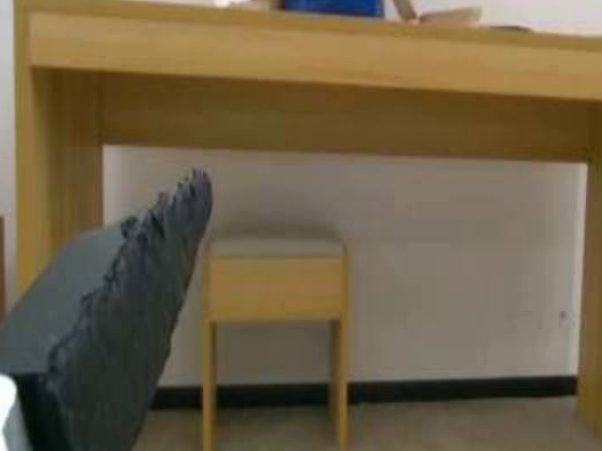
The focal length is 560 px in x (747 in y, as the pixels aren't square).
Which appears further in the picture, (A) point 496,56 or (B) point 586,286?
(B) point 586,286

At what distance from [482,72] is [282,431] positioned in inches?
33.29

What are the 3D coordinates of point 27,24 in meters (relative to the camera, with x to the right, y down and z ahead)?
(-0.483, -0.275, 1.087)

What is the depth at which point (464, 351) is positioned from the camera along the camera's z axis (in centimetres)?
158.3

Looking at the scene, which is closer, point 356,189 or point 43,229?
point 43,229

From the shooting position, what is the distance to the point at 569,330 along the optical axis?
1569mm

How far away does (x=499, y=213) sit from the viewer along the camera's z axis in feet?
5.078

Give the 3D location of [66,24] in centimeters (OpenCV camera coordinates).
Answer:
(-42.2, -28.0, 109.5)

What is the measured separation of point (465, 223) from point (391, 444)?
1.682ft

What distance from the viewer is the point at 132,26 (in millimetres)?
1100

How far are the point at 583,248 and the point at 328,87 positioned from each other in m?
0.788

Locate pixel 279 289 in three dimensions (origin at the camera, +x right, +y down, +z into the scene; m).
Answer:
(-0.040, 0.111, 1.314)

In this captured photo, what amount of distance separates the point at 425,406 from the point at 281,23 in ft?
2.993

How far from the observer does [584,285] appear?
145.7cm

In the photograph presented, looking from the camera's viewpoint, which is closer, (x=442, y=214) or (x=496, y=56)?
(x=496, y=56)

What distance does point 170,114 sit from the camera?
4.716 ft

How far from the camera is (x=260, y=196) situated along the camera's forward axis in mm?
1555

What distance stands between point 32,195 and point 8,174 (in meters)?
0.520

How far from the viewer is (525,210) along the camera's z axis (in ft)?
5.067

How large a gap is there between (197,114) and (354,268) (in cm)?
52.0

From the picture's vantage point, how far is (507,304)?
1569 mm
